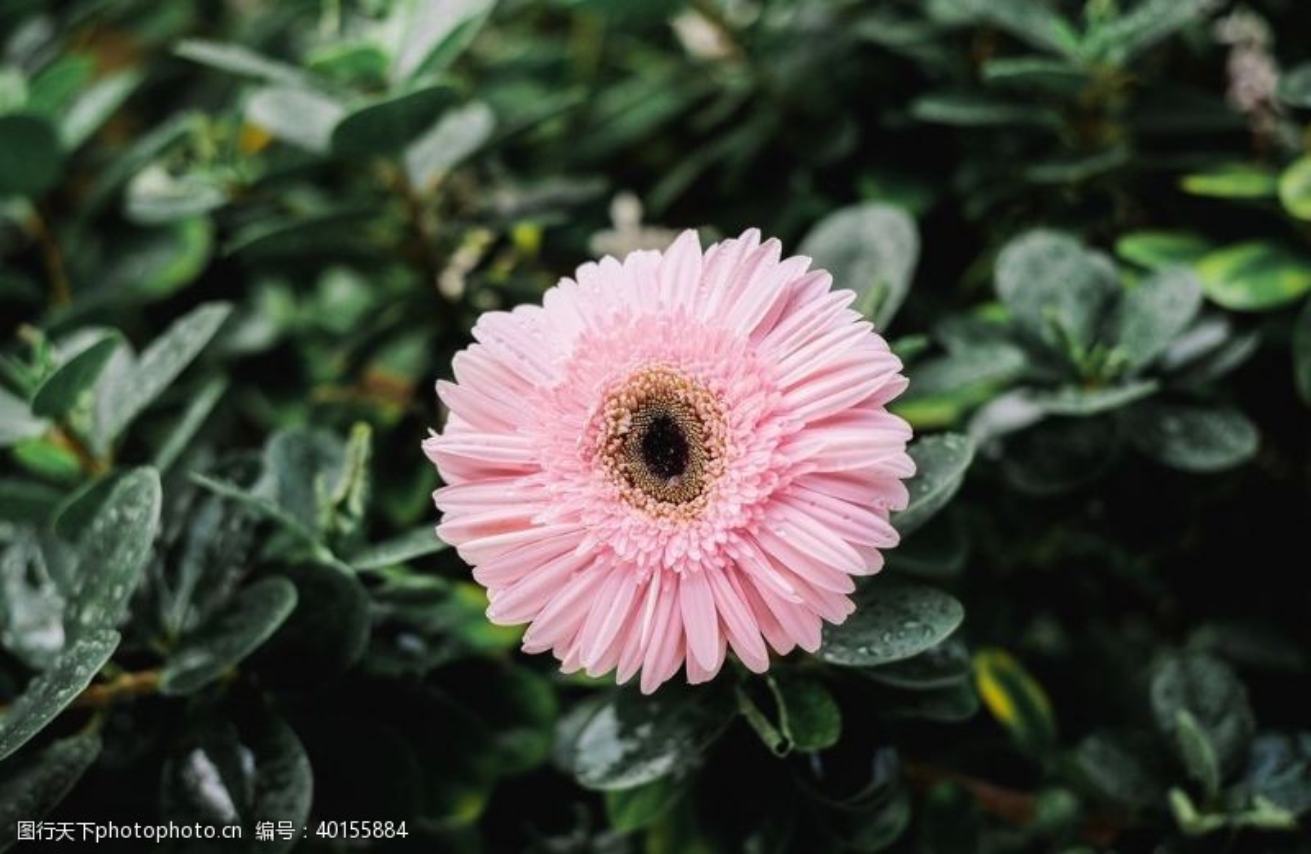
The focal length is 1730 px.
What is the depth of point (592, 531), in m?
0.35
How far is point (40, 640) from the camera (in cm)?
43.0
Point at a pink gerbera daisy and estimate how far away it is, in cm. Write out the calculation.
Pixel: (674, 458)
Endpoints: (438, 531), (905, 384)
Span in the image = sqrt((905 - 438)^2 + (531 - 384)^2) = 490 px
Real span ≈ 10.0 cm
Distance = focal length * real span / span in the image = 1730 * 10.0 / 490 = 35.3 cm
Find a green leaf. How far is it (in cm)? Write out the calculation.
Pixel: (113, 548)
Endpoints: (79, 635), (141, 467)
Span in the image = sqrt((141 - 79)^2 + (635 - 467)^2) = 179 px
Real span ≈ 4.0 cm
Distance = focal length * real span / span in the image = 1730 * 4.0 / 179 = 38.7 cm
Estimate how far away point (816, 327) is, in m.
0.35
